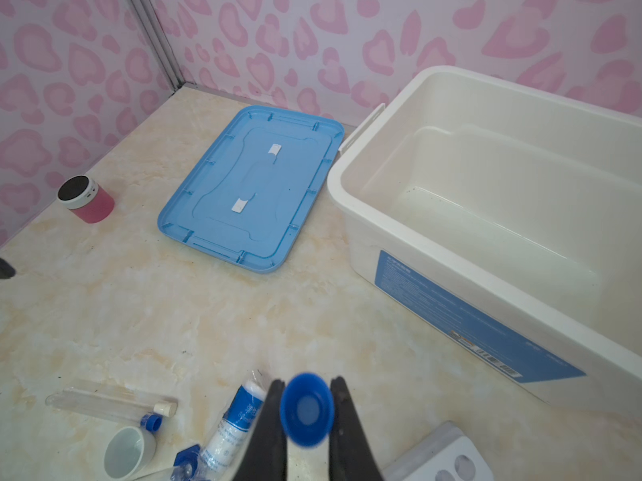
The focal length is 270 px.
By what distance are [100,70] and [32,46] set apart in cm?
11.4

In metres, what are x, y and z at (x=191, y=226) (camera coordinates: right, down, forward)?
(-0.222, -0.022, 0.448)

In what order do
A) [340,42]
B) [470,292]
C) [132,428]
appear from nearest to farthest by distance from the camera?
[470,292] < [132,428] < [340,42]

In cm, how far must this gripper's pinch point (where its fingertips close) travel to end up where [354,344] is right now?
27.1

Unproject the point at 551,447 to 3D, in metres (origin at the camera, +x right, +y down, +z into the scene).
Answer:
(0.236, 0.199, 0.293)

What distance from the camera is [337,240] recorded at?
42.6cm

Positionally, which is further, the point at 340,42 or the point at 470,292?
the point at 340,42

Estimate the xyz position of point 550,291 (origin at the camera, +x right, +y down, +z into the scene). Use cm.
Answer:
(29.5, 6.2, 36.8)

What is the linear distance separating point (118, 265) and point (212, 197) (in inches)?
7.27

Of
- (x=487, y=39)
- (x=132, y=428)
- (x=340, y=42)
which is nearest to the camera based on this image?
(x=132, y=428)

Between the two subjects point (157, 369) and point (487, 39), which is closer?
point (157, 369)

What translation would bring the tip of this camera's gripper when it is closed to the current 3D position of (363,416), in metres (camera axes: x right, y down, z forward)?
(0.055, 0.137, 0.217)

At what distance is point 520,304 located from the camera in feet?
0.63

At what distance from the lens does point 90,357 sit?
355 millimetres

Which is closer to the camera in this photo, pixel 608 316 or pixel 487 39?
pixel 608 316

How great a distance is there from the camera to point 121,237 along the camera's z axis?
17.81 inches

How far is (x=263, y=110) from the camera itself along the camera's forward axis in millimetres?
584

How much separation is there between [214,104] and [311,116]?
0.26m

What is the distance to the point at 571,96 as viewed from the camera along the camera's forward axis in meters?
0.39

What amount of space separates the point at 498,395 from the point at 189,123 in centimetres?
70.7

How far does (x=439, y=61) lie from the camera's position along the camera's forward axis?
0.43 meters

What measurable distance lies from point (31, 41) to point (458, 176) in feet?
2.53

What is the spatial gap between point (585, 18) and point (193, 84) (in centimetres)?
76.9

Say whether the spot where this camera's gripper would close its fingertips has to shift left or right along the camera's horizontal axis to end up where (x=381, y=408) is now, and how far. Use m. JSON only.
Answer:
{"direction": "right", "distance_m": 0.076}

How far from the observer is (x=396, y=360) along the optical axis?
0.34 metres

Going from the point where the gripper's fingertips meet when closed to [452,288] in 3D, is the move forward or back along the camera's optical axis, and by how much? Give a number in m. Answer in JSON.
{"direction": "forward", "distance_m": 0.155}

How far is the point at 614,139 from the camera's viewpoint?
0.938 ft
